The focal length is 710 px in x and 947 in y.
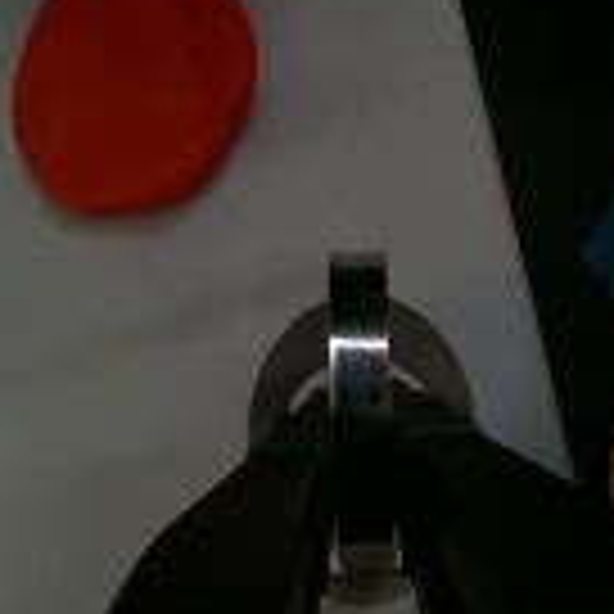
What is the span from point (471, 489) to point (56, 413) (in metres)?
0.17

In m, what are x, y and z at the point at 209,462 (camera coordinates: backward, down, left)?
(-0.221, 0.037, 0.030)

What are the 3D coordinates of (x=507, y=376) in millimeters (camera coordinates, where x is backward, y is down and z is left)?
(-214, 16, -61)

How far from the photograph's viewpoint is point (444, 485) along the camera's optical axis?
9.8 centimetres

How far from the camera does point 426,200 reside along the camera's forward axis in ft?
0.76

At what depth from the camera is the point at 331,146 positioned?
0.791 ft

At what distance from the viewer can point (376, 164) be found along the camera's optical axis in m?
0.24

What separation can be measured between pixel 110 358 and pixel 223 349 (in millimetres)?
39

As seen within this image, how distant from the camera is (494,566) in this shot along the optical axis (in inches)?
3.10

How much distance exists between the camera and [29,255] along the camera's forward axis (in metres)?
0.25

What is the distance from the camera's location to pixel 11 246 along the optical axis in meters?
0.25

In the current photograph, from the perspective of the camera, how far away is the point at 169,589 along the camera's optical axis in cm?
7.8

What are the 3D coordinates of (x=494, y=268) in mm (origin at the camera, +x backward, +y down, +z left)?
(-224, -9, -60)

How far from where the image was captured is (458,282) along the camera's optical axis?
0.22m
